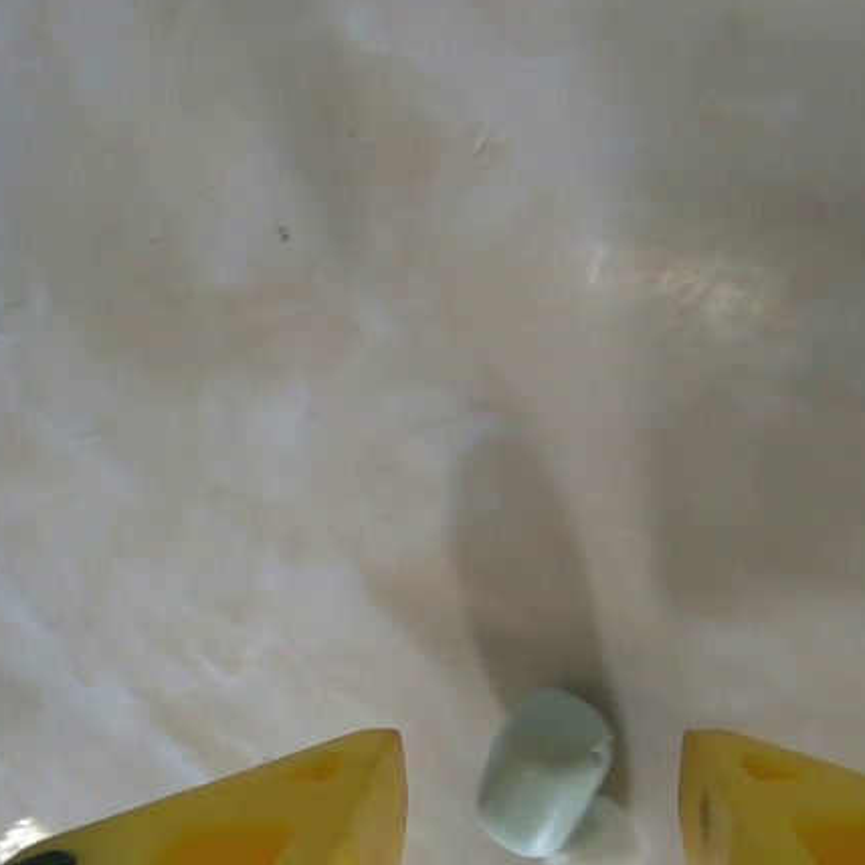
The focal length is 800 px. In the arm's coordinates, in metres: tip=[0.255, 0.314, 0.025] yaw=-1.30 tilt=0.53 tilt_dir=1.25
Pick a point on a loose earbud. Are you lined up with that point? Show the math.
Loose earbud: pixel (542, 771)
Spot straight below the gripper: (581, 726)
Offset right in the image ≈ -0.004 m
Offset up in the image ≈ -0.005 m
Image right, in the arm's axes = (cos(yaw), sin(yaw)) = (cos(-1.30), sin(-1.30)) = (0.267, -0.964)
Image up, in the arm's axes = (-sin(yaw), cos(yaw)) = (0.964, 0.267)
Move = offset right × image right + offset up × image up = -0.004 × (0.267, -0.964) + (-0.005) × (0.964, 0.267) = (-0.006, 0.003) m
New position = tip + move = (0.255, 0.314) + (-0.006, 0.003) = (0.249, 0.317) m
Length of the move = √((-0.006)² + 0.003²) = 0.007 m
Lined up (within 0.02 m)? 0.007 < 0.02, so yes
